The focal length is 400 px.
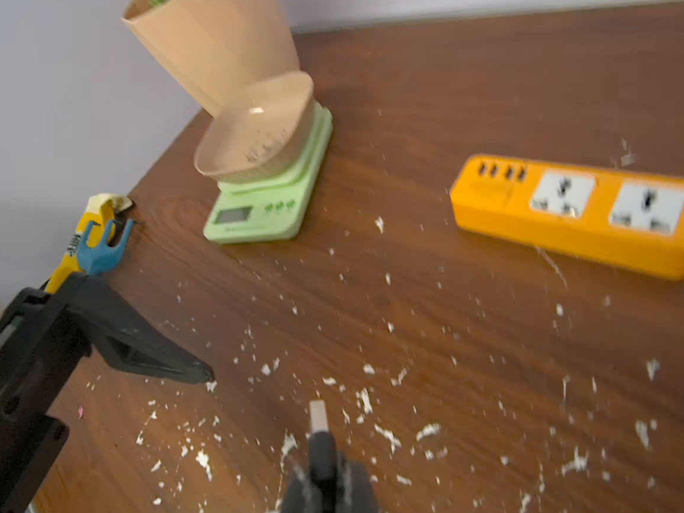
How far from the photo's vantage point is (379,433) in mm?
283

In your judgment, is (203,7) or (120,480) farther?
(203,7)

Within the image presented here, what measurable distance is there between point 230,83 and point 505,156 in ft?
1.195

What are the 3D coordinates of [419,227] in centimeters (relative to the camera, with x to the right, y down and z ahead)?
(7.1, -2.5, 37.2)

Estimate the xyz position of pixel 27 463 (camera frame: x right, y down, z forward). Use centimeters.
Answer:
(-15.8, 9.7, 18.6)

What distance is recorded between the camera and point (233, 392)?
354 mm

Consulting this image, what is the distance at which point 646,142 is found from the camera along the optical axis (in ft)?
1.080

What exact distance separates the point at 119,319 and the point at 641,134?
0.400 meters

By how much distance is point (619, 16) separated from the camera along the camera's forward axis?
1.377 ft

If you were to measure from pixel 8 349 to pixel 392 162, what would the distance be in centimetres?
36.2

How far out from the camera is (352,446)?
0.286 m

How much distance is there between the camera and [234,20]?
49.0 centimetres

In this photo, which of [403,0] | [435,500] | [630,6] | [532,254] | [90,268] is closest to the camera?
[435,500]

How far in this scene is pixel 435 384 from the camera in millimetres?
287

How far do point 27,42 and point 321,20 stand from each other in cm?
45.3

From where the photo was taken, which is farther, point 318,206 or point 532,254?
point 318,206

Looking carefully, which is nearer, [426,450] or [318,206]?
[426,450]

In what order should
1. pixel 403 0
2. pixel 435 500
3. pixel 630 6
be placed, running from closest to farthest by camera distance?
1. pixel 435 500
2. pixel 630 6
3. pixel 403 0

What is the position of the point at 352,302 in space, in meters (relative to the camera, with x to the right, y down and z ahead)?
(0.009, 0.039, 0.356)

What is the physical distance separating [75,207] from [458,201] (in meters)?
0.627

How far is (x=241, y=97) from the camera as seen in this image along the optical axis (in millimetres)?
508

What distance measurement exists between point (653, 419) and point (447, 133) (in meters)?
0.291

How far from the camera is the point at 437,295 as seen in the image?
0.326 metres
